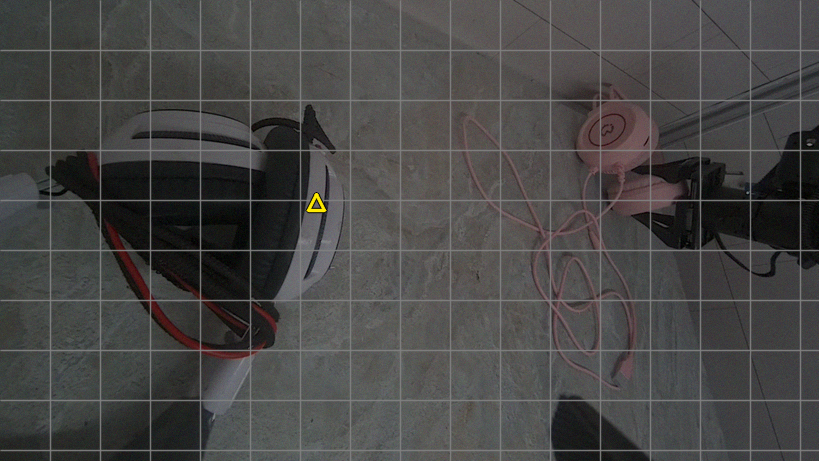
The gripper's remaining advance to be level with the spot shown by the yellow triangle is 0.135 metres.
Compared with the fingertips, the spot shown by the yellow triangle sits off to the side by 0.033 metres left.
